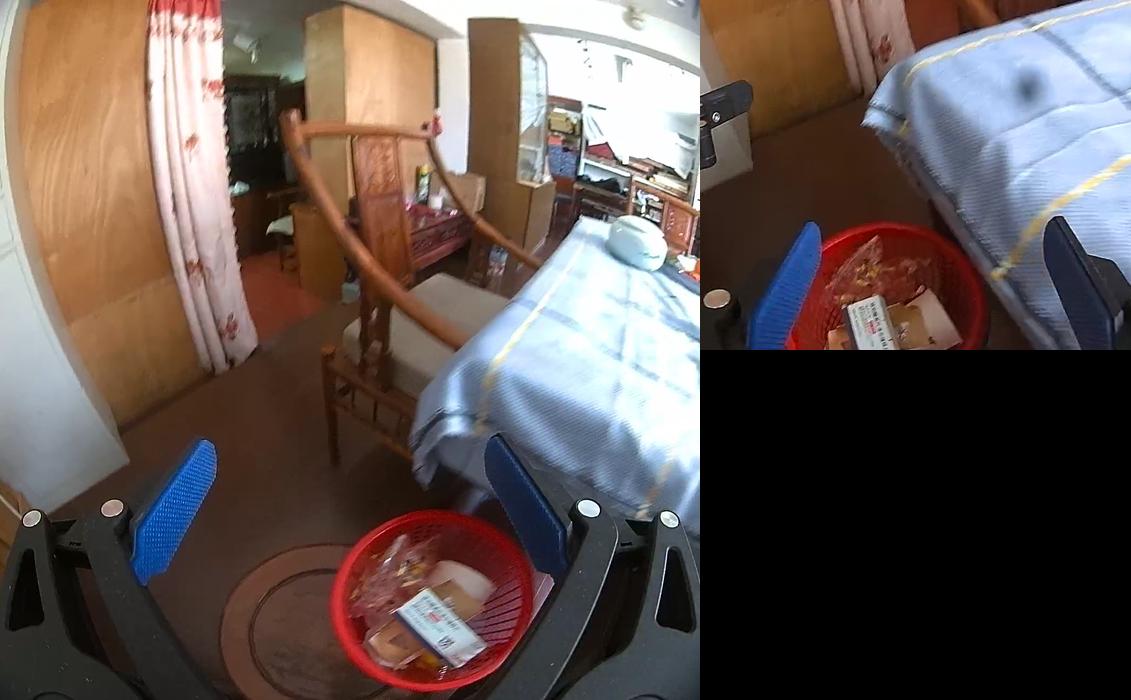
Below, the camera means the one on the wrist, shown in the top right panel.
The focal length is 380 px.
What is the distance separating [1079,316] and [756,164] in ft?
4.88

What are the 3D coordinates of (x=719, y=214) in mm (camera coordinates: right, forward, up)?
(-709, 1242, -161)

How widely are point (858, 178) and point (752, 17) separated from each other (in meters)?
0.80

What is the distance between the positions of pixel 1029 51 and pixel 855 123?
4.318 ft

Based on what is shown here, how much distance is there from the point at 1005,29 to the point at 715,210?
50.51 inches

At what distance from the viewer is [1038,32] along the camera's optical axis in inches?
11.67

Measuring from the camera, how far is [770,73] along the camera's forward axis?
1.53m

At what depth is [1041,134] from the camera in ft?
0.69

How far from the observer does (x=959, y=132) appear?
0.785 feet

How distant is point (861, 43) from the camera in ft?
5.29

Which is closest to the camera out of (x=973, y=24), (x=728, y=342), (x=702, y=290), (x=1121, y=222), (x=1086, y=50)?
(x=728, y=342)

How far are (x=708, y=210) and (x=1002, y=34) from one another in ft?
4.28

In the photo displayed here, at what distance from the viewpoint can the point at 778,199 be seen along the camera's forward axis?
1.27 meters

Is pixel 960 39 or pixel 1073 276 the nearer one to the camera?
pixel 1073 276

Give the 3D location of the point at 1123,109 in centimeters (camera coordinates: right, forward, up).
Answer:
(14.3, 23.2, 4.2)

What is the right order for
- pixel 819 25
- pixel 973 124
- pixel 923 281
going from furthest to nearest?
pixel 819 25 > pixel 923 281 > pixel 973 124

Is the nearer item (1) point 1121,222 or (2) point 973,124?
(1) point 1121,222

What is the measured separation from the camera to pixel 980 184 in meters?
0.22

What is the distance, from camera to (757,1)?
131.4 cm

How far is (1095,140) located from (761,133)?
1.70 meters

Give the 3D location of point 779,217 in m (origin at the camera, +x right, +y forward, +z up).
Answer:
(-0.453, 1.216, -0.149)

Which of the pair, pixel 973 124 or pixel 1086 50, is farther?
pixel 1086 50

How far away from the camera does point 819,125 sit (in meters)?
1.56
